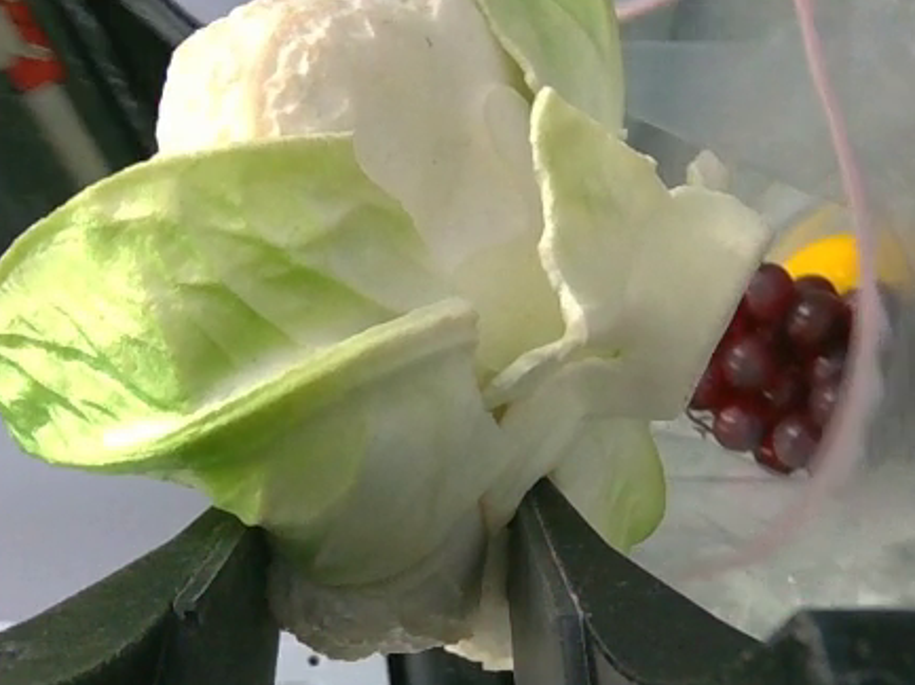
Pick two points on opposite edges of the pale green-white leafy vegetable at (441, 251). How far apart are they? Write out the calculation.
Actual size ≈ 8.7 cm
Opposite edges: (233, 512), (616, 33)
Size in the image = sqrt((616 - 233)^2 + (512 - 33)^2) = 613 px
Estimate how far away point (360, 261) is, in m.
0.111
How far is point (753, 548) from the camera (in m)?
0.470
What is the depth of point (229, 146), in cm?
10.5
